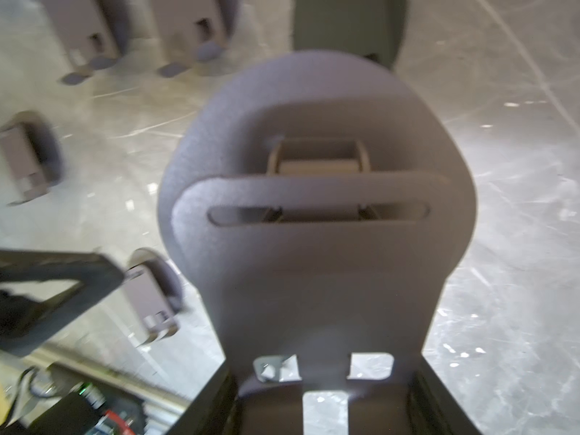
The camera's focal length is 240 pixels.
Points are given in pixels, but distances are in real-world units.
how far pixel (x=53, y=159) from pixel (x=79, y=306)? Roughly 0.29m
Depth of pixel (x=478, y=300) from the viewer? Roughly 0.18m
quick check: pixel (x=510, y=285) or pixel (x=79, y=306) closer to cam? Pixel (x=79, y=306)
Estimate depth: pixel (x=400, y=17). Roughly 0.15m
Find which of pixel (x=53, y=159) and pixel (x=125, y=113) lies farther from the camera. Pixel (x=53, y=159)
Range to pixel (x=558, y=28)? Roughly 0.13m
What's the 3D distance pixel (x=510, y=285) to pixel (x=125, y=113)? Roughly 0.38m
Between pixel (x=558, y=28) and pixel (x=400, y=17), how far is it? Roughly 0.09m
